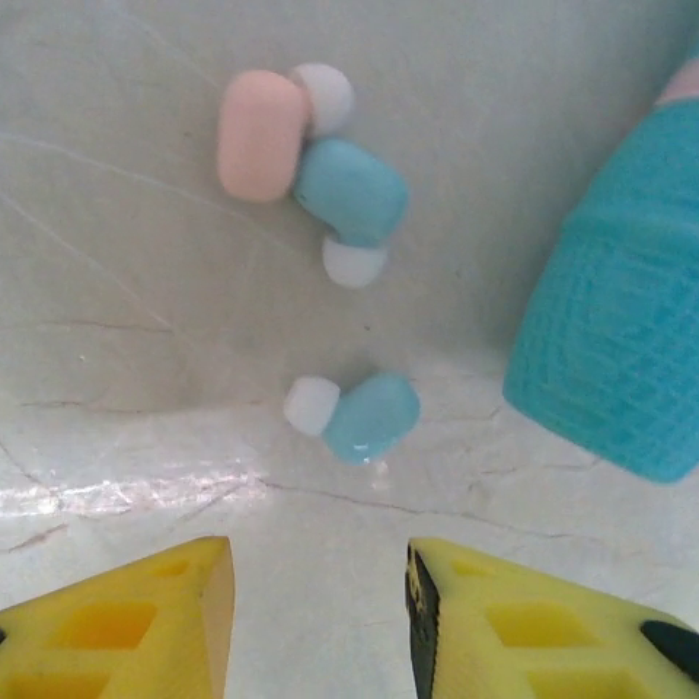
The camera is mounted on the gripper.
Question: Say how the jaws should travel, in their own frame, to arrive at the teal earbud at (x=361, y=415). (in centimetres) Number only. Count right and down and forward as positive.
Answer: [0.9, -0.9, 3.1]

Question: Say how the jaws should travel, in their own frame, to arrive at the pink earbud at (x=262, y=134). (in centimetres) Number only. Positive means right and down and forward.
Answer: [-1.0, -6.3, 3.3]

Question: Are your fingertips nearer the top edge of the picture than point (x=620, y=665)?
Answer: yes

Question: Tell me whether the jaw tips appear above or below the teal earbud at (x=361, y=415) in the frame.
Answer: below

